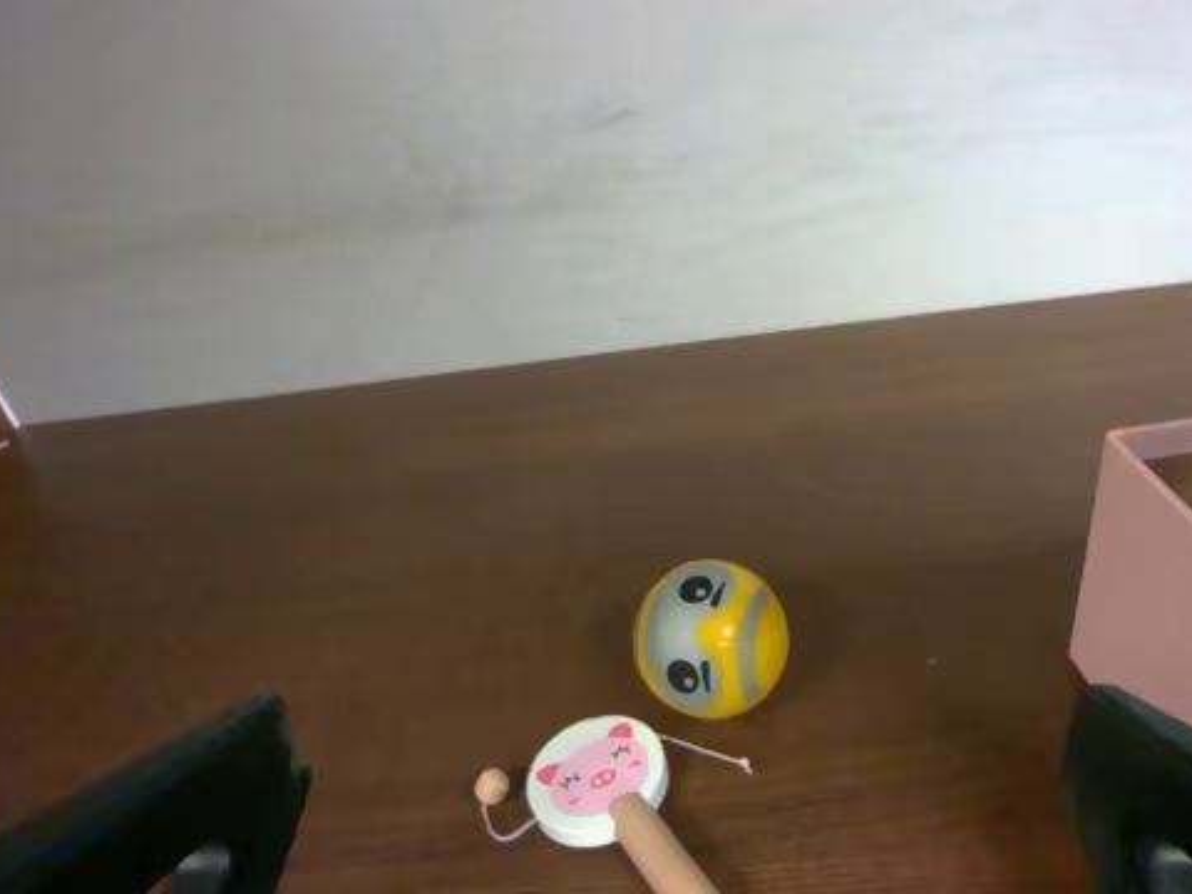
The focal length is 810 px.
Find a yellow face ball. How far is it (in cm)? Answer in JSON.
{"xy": [713, 619], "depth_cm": 28.2}
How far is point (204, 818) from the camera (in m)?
0.077
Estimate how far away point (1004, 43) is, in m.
0.536
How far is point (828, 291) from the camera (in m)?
0.624
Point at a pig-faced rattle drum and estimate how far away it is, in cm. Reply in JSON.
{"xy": [597, 778], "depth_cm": 28.1}
